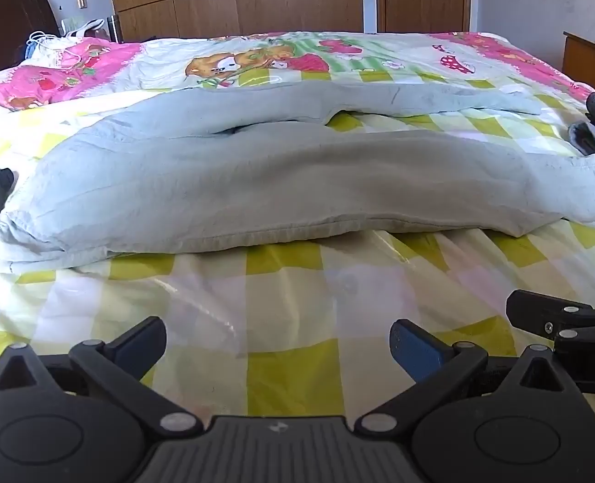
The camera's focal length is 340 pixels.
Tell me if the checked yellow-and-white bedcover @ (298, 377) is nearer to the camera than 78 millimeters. No.
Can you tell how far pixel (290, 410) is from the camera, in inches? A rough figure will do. 7
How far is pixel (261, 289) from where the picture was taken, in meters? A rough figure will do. 0.23
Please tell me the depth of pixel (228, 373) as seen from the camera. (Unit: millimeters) 183
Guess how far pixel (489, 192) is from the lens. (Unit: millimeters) 296
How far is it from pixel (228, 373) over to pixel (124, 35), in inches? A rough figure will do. 100
